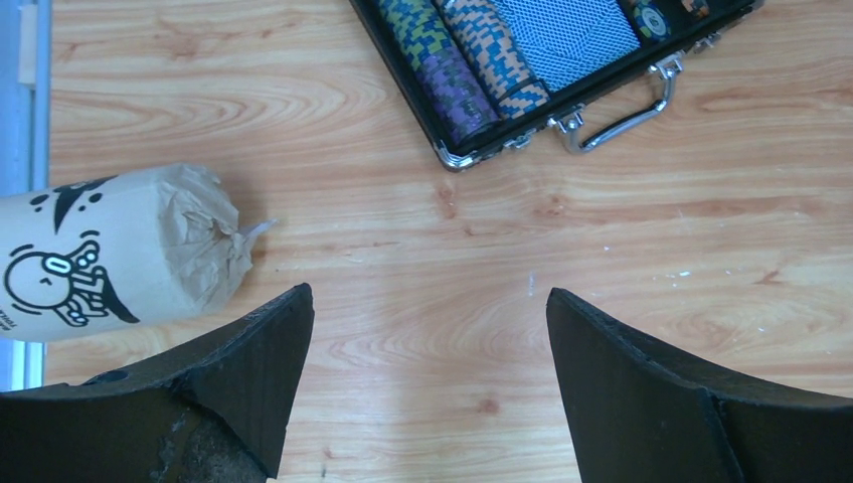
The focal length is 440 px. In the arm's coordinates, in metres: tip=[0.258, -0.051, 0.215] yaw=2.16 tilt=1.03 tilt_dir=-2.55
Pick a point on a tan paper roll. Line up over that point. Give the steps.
Tan paper roll: at (126, 247)
Where the gripper would land: (427, 303)
Gap right in the image ≈ -0.174 m
Gap up in the image ≈ 0.027 m
Image right, in the arm's axes = (cos(yaw), sin(yaw)) = (cos(2.16), sin(2.16)) = (-0.556, 0.831)
Image up, in the arm's axes = (-sin(yaw), cos(yaw)) = (-0.831, -0.556)
Move = gap right × image right + gap up × image up = -0.174 × (-0.556, 0.831) + 0.027 × (-0.831, -0.556) = (0.074, -0.160) m
New position = tip + move = (0.258, -0.051) + (0.074, -0.160) = (0.332, -0.211) m
Length of the move = √(0.074² + (-0.160)²) = 0.176 m
Lined up before moving (within 0.02 m)? 0.176 ≥ 0.02, so no
